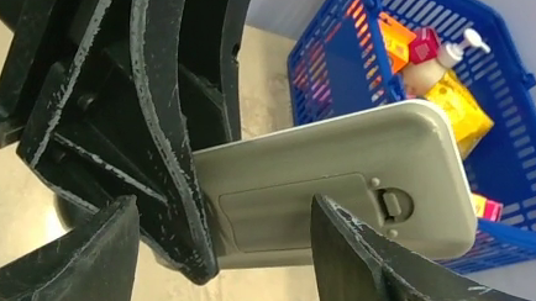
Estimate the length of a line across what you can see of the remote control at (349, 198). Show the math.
Physical size ≈ 8.6 cm
Endpoints: (211, 231), (464, 171)
Size in the image = √((464 − 211)² + (231 − 171)²) = 260 px
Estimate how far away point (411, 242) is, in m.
0.142
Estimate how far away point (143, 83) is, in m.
0.144
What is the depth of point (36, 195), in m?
0.462
